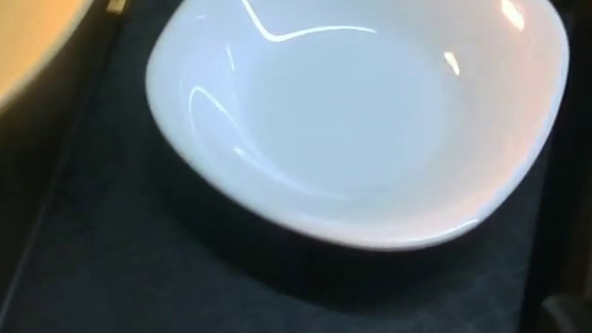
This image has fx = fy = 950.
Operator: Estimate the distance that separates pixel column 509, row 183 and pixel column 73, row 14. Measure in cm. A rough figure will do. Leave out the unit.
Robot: 14
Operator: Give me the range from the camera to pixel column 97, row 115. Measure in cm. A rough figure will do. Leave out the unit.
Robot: 35
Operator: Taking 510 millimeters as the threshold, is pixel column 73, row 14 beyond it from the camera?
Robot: Nope.
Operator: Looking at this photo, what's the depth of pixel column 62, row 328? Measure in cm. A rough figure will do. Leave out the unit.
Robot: 31
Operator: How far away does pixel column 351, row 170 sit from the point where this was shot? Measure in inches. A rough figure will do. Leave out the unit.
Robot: 13
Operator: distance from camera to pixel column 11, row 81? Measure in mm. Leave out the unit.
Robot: 243
